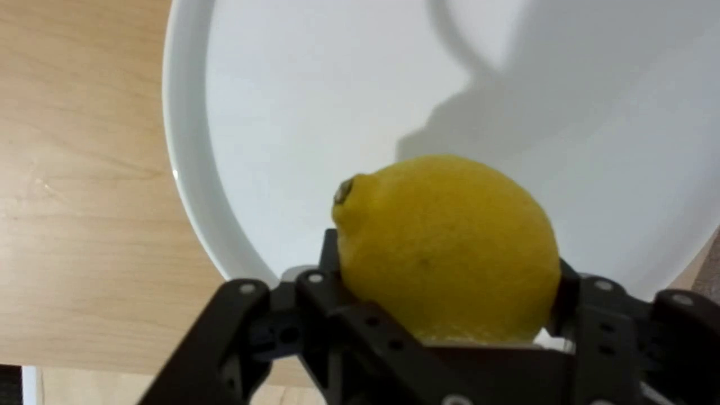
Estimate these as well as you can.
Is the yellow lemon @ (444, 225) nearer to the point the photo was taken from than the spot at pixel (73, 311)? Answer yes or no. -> Yes
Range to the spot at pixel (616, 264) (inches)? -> Approximately 8.6 in
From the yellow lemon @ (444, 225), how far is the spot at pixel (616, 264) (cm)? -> Approximately 15.4 cm
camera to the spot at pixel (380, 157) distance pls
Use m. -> Approximately 0.185 m
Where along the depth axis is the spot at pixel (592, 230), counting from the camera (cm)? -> Approximately 21.2 cm
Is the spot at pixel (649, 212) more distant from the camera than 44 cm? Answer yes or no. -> No
